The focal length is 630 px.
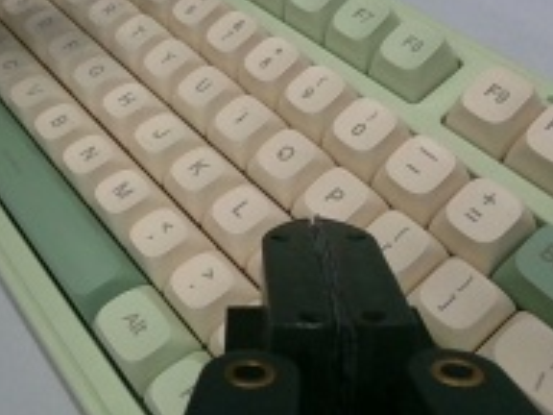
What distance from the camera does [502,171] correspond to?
0.150m

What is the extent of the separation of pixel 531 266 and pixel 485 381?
6.7 centimetres

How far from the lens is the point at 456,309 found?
0.128 metres

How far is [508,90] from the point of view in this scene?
0.501ft

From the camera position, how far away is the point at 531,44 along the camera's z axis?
0.699 ft

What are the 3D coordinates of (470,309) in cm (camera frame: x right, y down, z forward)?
(3.9, 2.1, 12.7)

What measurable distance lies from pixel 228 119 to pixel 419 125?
5.0 centimetres

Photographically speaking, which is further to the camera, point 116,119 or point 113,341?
point 116,119

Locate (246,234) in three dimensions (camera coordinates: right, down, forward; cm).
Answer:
(-0.7, 0.7, 14.9)

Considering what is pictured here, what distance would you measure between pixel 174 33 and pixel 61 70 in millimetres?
38

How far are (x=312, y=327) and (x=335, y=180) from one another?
8.1 centimetres

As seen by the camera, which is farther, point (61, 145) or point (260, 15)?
point (260, 15)

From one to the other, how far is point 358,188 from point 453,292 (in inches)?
1.34

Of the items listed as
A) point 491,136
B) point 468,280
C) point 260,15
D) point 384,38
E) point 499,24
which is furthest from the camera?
point 499,24

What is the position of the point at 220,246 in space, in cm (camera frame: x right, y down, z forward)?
(-1.4, 1.0, 15.4)

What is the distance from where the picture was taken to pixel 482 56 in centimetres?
17.3

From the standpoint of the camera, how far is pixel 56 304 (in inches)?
5.98

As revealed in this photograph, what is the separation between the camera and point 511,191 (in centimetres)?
13.9

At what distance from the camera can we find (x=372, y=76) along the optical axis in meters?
0.175

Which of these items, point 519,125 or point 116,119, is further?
point 116,119

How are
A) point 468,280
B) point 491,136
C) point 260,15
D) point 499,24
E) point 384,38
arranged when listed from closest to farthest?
point 468,280, point 491,136, point 384,38, point 260,15, point 499,24

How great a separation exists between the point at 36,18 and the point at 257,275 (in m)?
0.133

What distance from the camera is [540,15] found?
22.1 cm
